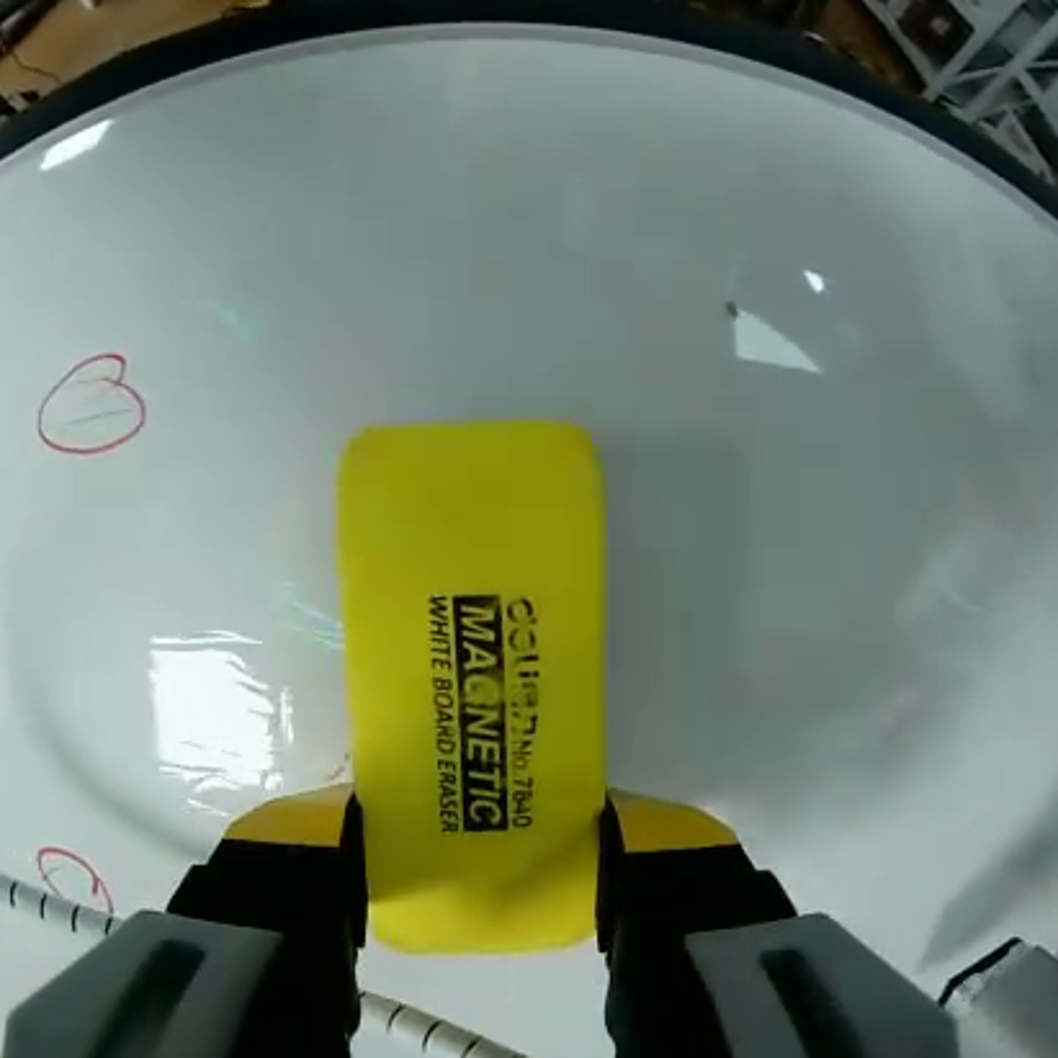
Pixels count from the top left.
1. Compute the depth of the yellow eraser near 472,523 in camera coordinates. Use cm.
Roughly 9.0 centimeters.
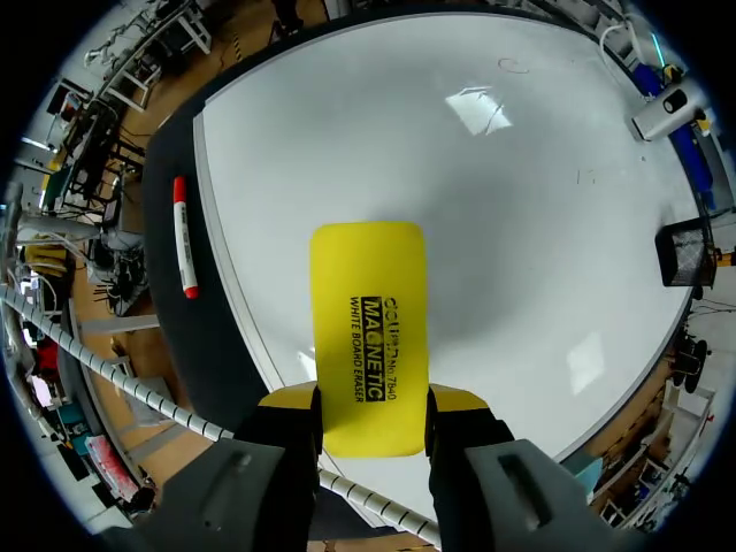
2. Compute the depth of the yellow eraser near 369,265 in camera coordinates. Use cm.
Roughly 9.3 centimeters.
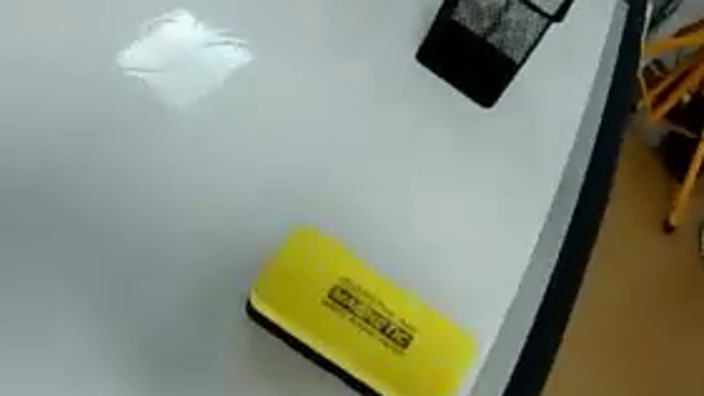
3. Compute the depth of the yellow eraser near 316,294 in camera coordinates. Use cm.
Roughly 24.8 centimeters.
